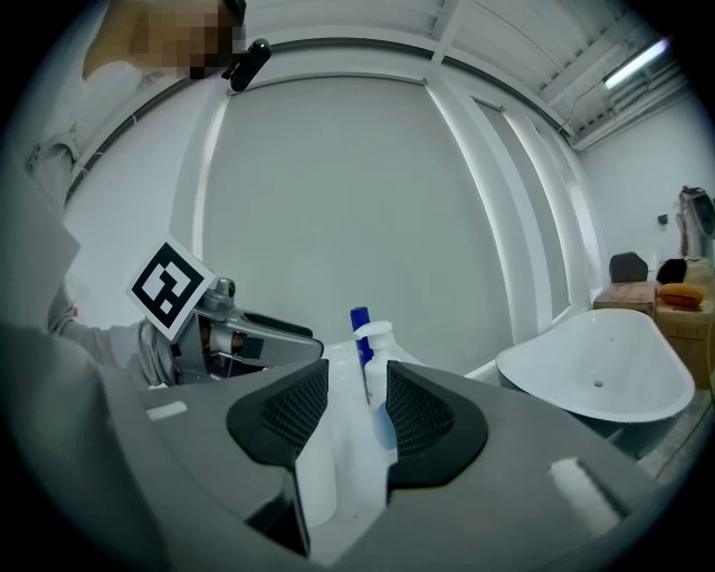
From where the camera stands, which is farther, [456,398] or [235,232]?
[235,232]

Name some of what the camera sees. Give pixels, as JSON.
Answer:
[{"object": "pump bottle", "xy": [377, 374]}, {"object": "blue bottle", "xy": [358, 322]}]

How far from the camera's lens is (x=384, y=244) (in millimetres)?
692

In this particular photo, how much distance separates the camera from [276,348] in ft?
0.469

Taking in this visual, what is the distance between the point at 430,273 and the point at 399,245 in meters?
0.185

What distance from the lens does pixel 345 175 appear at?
27.47 inches

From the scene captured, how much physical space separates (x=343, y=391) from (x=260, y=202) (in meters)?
0.777

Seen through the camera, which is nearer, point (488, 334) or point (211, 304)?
point (211, 304)

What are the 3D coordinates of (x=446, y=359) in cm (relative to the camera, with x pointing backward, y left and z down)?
(-68.0, -40.0, 35.9)

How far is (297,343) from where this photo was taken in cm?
15.2

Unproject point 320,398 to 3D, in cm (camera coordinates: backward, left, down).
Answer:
(-9.5, 2.5, 7.6)

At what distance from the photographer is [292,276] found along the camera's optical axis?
0.637m

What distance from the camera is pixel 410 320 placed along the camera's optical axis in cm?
67.6

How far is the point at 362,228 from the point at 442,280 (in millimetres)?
423

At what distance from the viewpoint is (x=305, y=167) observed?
680 millimetres

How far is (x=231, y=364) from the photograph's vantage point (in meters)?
0.134

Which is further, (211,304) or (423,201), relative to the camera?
(423,201)

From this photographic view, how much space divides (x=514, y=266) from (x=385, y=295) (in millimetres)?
732
